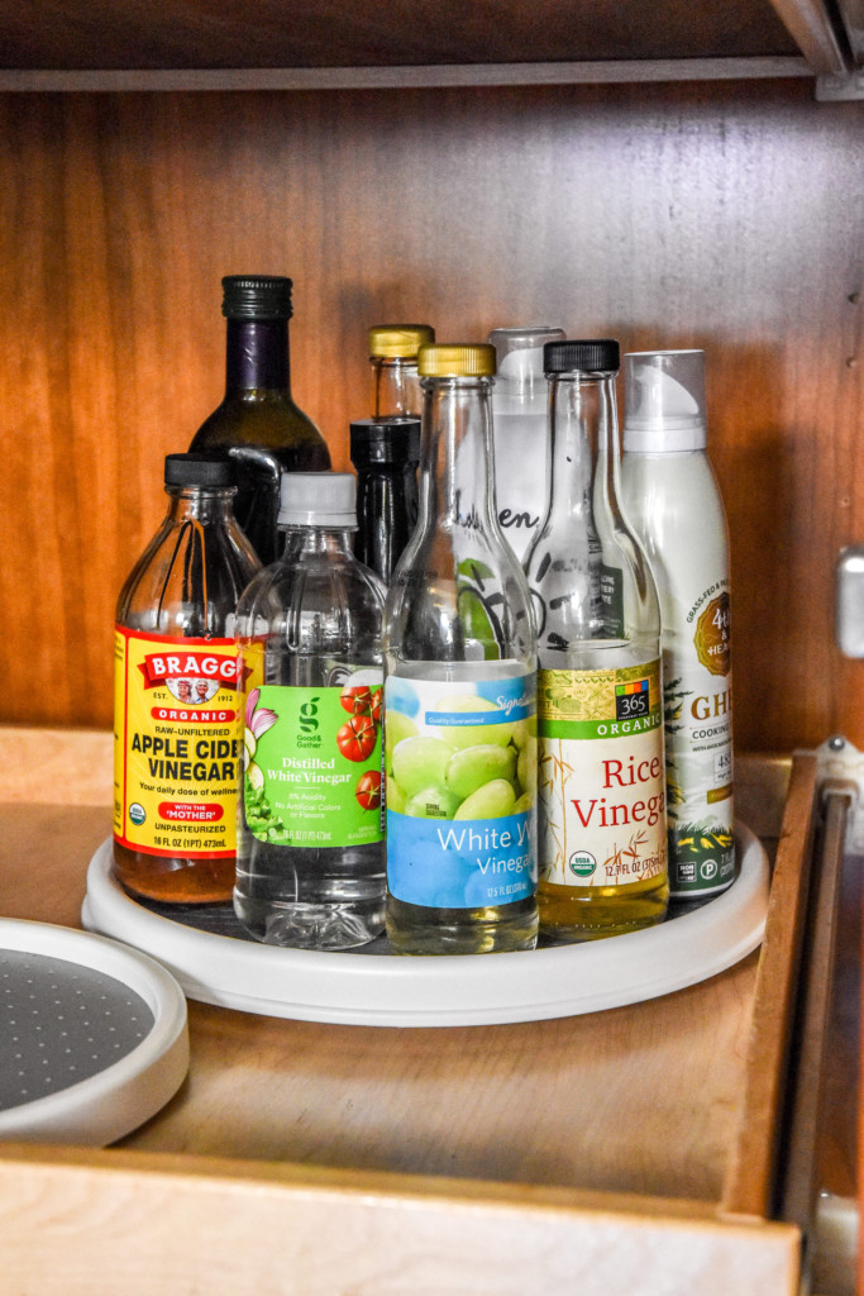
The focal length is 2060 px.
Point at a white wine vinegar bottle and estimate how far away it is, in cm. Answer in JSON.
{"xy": [462, 692], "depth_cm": 85.0}
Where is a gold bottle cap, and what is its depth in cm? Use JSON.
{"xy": [456, 361], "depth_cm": 82.6}
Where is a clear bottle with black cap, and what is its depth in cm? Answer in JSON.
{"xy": [180, 695], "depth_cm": 93.0}
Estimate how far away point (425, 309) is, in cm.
116.4
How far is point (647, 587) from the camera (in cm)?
92.6
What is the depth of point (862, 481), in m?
1.127
